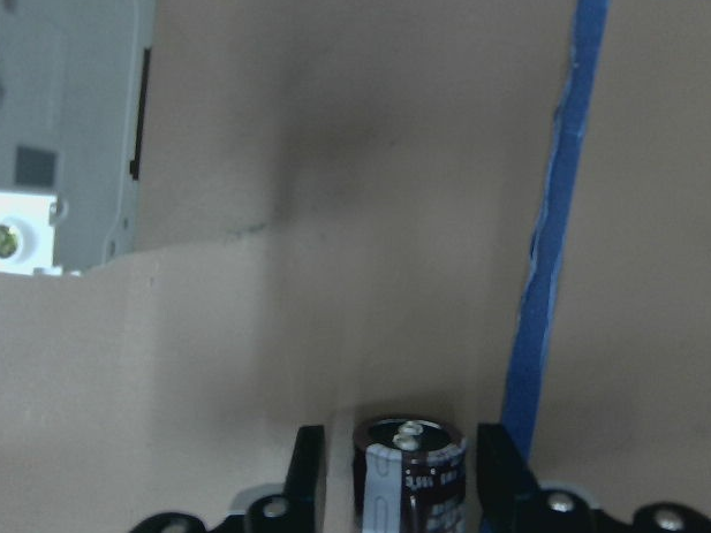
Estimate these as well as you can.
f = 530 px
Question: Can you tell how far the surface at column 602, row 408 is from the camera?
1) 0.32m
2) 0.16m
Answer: 2

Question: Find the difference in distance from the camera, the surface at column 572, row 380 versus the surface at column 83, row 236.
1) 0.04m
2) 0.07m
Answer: 1

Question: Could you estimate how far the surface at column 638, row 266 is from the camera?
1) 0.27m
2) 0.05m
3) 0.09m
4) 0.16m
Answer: 4

